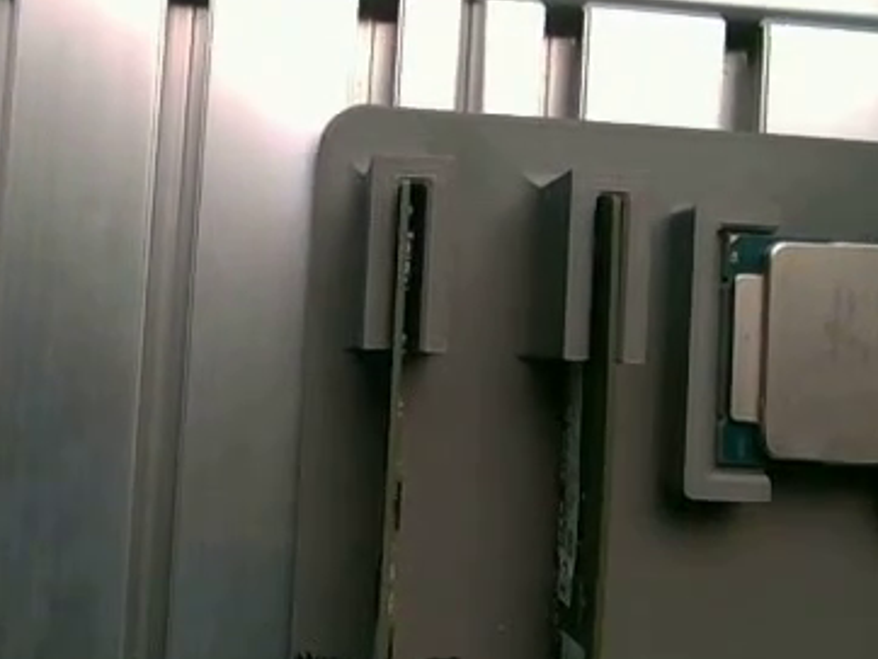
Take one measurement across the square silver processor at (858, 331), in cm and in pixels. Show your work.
Real size ≈ 4.2 cm
Endpoints: (855, 464), (861, 246)
Apparent size = √((861 − 855)² + (464 − 246)²) = 218 px
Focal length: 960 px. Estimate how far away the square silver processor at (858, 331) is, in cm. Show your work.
Distance = focal length × real size / apparent size = 960 × 4.2 / 218 = 18.5 cm
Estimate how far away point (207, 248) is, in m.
0.20
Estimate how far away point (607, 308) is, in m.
0.17
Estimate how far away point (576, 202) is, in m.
0.17
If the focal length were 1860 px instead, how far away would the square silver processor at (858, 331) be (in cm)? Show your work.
Distance = focal length × real size / apparent size = 1860 × 4.2 / 218 = 35.8 cm
